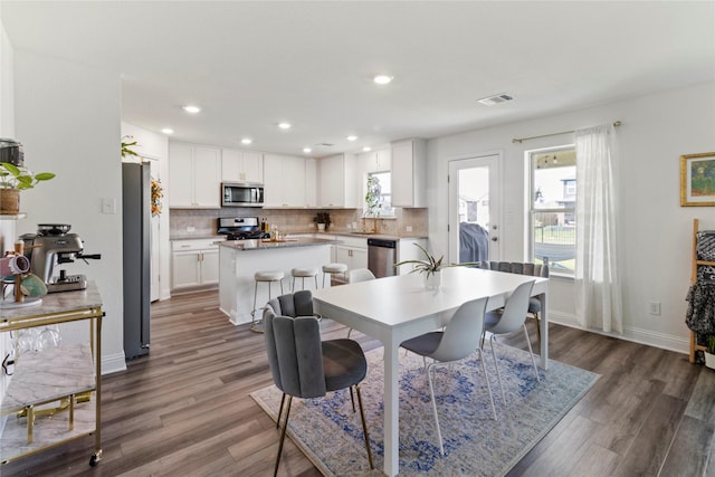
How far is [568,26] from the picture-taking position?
2.17 meters

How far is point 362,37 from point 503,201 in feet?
10.1

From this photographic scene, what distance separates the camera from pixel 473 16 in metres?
2.07

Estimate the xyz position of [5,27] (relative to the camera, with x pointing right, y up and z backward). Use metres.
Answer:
(-2.18, 1.31, -2.18)

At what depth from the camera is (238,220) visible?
646 cm

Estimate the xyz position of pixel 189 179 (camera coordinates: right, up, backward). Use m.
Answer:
(-2.76, 0.97, -5.76)

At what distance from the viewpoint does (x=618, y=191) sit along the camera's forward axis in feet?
11.9

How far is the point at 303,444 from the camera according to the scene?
1.98m

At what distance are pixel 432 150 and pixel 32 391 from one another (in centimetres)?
511

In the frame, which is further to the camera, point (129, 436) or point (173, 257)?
point (173, 257)

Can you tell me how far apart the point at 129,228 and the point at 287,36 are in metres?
2.14

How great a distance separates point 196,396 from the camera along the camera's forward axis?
2.51 meters

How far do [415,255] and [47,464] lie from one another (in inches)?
189

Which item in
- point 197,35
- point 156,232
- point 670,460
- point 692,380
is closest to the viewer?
point 670,460

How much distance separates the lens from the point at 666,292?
3.39 metres

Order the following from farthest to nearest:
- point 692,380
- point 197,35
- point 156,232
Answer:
point 156,232 > point 692,380 > point 197,35

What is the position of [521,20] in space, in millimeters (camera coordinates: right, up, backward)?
(984, 1309, -2113)

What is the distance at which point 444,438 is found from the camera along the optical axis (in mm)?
2021

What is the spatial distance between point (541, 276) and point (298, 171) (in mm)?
5158

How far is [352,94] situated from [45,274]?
2742mm

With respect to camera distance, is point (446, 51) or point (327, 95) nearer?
point (446, 51)

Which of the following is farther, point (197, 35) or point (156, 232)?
point (156, 232)

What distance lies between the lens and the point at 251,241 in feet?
14.9
